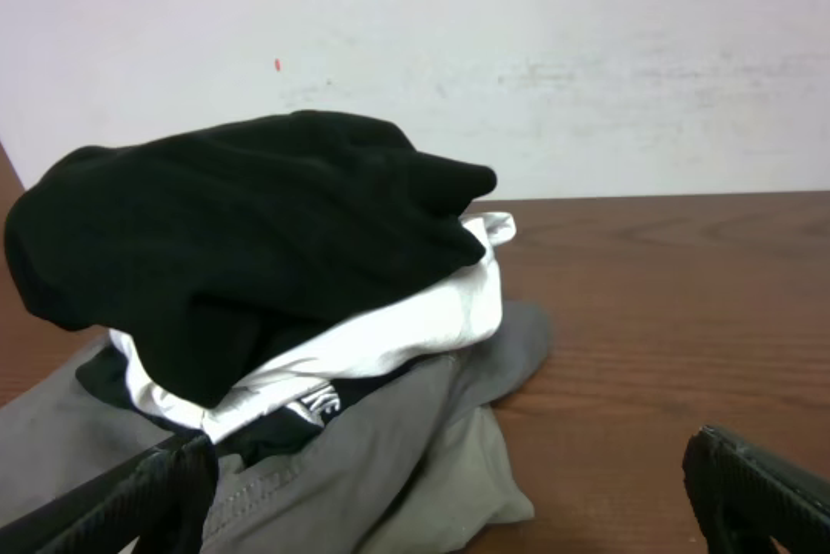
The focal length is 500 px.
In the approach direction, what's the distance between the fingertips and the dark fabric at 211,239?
Approx. 10.5 centimetres
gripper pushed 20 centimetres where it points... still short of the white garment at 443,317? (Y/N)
N
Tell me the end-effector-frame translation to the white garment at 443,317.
0.4 centimetres left, 4.8 centimetres down, 13.2 centimetres forward
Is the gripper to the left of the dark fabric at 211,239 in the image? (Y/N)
N
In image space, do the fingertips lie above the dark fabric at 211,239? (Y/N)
N
